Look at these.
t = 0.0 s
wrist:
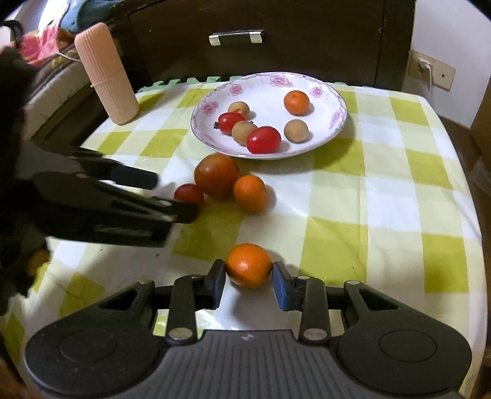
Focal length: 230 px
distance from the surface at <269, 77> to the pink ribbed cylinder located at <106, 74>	25 centimetres
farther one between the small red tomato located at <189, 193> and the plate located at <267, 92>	the plate
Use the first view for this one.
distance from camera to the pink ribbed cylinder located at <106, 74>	25 centimetres
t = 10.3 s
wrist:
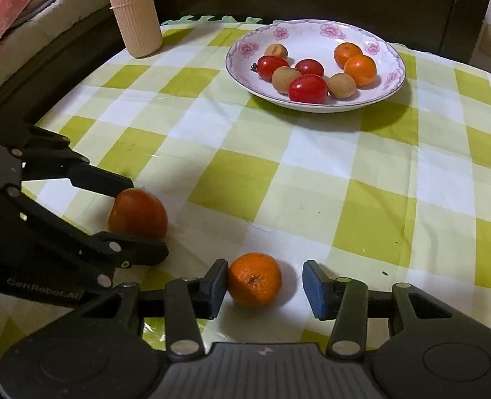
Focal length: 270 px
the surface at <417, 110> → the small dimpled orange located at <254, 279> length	24 centimetres
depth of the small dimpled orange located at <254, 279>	13 centimetres
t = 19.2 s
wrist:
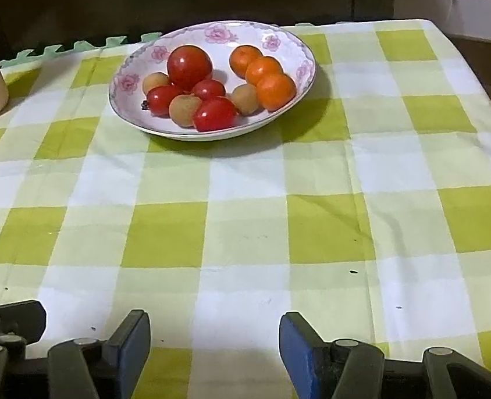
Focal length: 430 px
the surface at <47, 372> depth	8 centimetres
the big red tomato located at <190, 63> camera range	37 centimetres
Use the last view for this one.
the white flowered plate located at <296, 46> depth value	39 centimetres
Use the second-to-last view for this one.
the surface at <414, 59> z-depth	27 centimetres
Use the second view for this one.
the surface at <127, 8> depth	28 centimetres
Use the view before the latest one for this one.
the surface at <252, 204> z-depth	20 centimetres
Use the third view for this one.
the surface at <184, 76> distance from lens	37 centimetres
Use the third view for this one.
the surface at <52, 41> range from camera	51 centimetres
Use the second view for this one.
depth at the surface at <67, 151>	17 centimetres
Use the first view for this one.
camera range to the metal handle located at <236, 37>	29 centimetres
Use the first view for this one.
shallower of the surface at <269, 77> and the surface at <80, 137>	the surface at <269, 77>
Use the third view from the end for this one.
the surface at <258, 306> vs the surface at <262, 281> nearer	the surface at <262, 281>
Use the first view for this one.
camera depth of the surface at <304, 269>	17 centimetres
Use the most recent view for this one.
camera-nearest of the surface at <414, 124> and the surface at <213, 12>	the surface at <414, 124>
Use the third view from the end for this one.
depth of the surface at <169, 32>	31 centimetres
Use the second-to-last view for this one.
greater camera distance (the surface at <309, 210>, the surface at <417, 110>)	the surface at <417, 110>
